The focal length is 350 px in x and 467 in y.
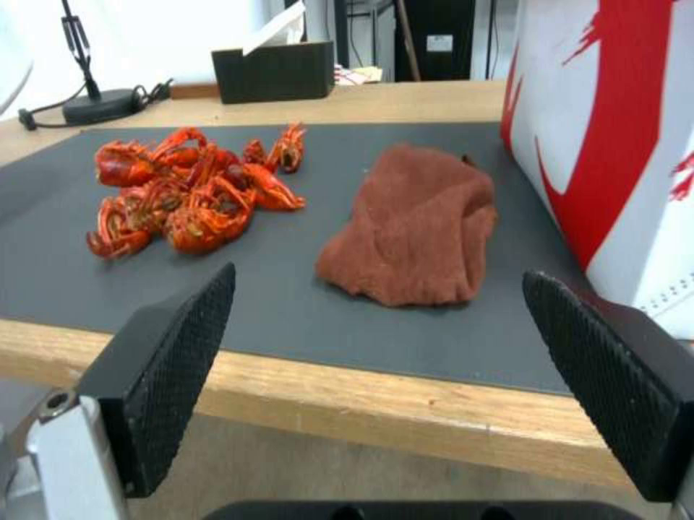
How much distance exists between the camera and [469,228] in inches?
9.30

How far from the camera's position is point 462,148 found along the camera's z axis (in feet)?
1.510

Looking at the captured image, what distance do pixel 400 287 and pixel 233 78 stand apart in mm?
626

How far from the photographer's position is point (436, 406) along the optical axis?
7.45 inches

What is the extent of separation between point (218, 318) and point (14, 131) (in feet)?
2.979

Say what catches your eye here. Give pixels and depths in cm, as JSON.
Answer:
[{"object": "towel", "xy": [416, 228], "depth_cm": 25.5}]

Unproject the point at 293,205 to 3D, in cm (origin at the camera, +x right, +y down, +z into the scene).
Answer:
(-5.6, -4.3, 36.1)

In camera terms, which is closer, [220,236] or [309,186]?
[220,236]

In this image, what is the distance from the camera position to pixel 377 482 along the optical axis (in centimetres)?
98.7

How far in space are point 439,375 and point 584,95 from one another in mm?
174

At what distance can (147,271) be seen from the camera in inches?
11.94

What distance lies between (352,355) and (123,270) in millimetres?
223

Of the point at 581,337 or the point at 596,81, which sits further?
the point at 596,81

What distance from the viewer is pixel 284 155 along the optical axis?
43.3 cm

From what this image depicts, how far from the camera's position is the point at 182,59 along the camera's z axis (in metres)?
0.839

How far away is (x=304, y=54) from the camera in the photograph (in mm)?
689

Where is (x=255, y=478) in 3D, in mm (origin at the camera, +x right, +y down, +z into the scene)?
(-268, 473, 1014)

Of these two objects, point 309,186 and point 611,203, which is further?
point 309,186
